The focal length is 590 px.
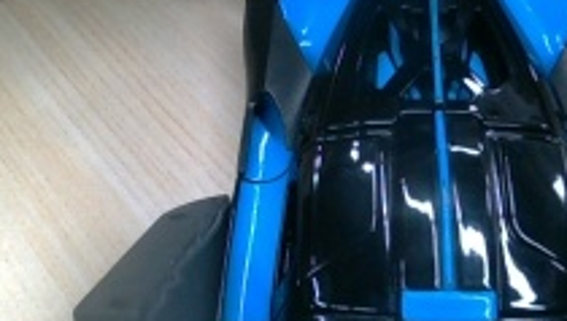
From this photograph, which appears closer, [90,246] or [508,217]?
[508,217]

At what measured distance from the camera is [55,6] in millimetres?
155

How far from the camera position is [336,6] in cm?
8.9

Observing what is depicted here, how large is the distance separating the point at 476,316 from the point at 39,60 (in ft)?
0.39

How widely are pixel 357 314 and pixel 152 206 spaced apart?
0.06 meters

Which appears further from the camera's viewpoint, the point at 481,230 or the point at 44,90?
the point at 44,90

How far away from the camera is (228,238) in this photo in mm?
81

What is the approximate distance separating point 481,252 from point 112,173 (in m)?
0.08

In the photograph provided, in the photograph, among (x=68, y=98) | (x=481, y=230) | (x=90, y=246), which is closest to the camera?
(x=481, y=230)

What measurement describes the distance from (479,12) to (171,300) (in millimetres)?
59

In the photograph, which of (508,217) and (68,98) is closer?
(508,217)

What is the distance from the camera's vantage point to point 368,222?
0.07m

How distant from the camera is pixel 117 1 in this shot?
0.15 meters

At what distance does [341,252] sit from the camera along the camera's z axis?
74 millimetres

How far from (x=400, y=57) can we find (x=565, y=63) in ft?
0.08

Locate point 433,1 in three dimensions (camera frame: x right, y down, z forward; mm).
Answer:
(22, -23, 85)

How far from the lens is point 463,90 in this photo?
8.0 cm

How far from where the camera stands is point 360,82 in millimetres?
84

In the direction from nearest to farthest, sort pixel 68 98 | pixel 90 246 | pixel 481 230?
pixel 481 230
pixel 90 246
pixel 68 98

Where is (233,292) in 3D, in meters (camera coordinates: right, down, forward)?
(-0.006, 0.017, 0.076)

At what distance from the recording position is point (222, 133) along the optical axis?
0.13 metres

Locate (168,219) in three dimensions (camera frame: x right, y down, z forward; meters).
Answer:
(-0.016, 0.008, 0.085)

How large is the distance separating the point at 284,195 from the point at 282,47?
0.076ft
